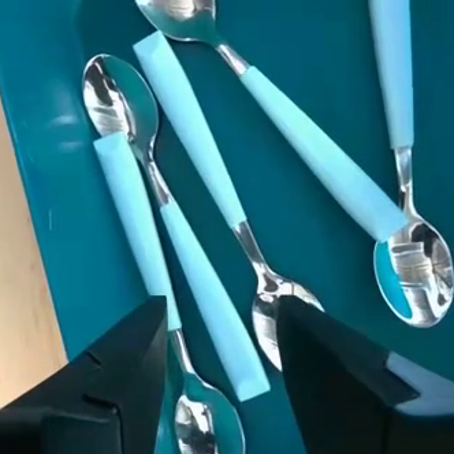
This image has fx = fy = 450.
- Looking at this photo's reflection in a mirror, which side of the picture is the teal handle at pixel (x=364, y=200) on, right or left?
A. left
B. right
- A.
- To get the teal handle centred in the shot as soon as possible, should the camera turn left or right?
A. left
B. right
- B.
